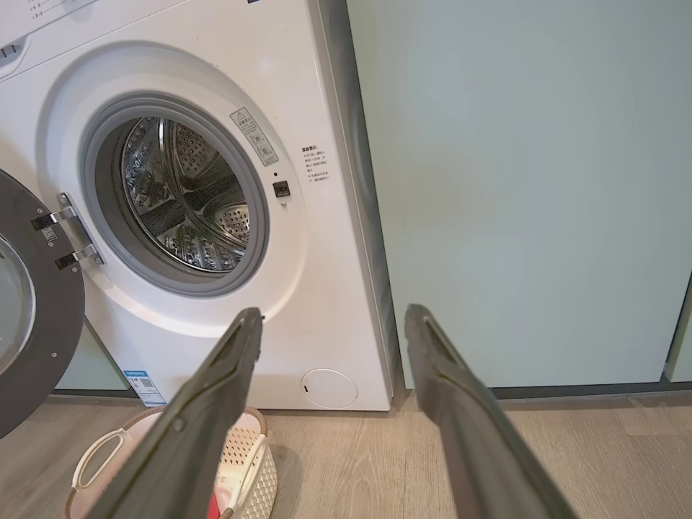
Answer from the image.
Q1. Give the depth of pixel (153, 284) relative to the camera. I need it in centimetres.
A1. Roughly 64.0 cm from the viewpoint.

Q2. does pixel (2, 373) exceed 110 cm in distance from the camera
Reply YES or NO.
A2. NO

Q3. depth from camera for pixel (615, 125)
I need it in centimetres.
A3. Depth: 41.3 cm.

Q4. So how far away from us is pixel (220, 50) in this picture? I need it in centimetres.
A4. 42.0 cm.

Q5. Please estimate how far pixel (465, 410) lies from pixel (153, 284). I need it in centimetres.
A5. They're about 68.5 cm apart.

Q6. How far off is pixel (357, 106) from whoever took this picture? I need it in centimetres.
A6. The depth is 44.9 cm.

